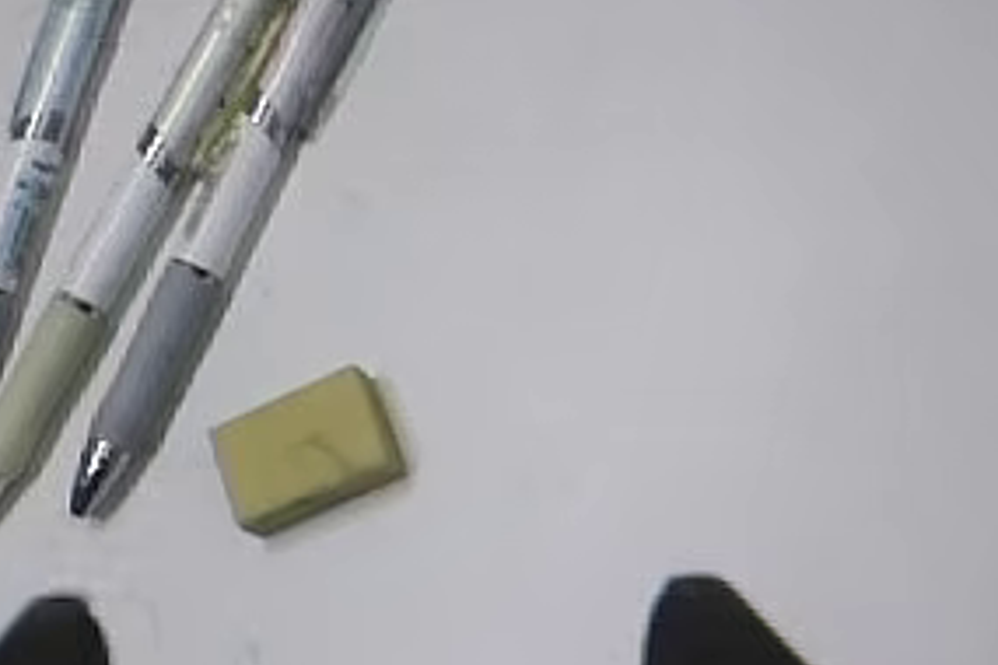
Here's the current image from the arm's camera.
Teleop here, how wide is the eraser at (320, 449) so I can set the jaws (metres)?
About 0.02 m
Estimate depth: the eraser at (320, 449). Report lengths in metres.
About 0.31 m
